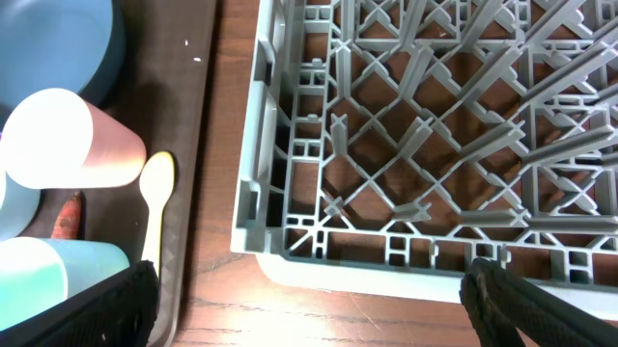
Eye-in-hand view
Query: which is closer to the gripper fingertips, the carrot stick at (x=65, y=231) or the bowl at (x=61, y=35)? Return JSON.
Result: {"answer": "carrot stick"}
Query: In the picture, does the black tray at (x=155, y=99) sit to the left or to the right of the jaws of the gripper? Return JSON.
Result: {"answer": "left"}
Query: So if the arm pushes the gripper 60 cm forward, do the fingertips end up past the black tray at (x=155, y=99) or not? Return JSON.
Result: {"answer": true}
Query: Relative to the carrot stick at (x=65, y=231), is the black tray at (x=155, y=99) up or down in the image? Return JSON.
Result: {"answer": "up"}
